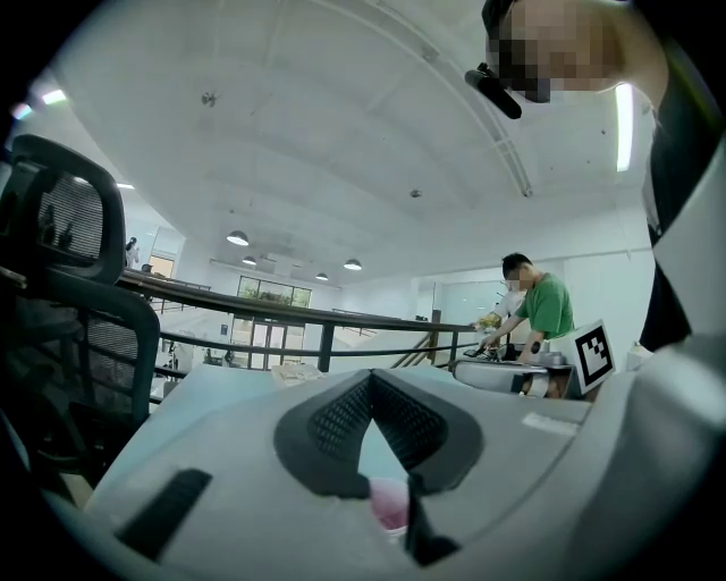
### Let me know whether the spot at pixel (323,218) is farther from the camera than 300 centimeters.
yes

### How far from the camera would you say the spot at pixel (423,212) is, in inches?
About 154.8 inches from the camera.

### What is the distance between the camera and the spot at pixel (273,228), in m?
Maybe 4.940 meters.

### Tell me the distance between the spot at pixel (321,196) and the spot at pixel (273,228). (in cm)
Approximately 228.8 centimeters.

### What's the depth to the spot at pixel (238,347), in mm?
The camera is 667 millimeters from the spot at pixel (238,347).

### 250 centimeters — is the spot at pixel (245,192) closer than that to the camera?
no

